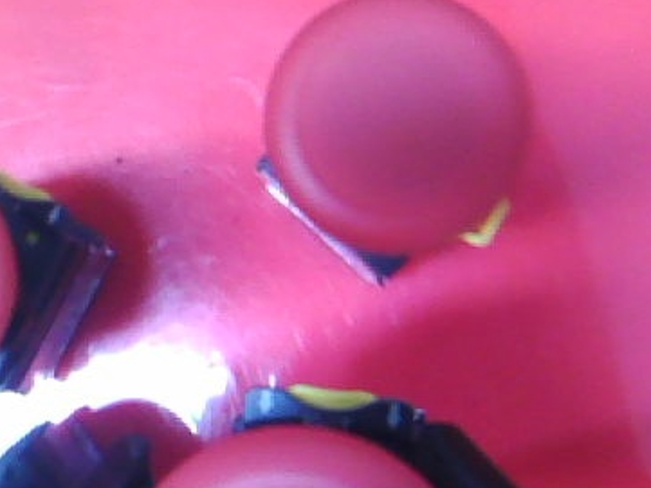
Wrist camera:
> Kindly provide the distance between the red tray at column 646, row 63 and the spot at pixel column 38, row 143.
13.7 centimetres
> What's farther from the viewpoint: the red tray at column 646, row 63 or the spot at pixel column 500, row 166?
the red tray at column 646, row 63
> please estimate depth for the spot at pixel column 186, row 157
19.7 centimetres
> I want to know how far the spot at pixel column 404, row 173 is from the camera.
12.1 centimetres
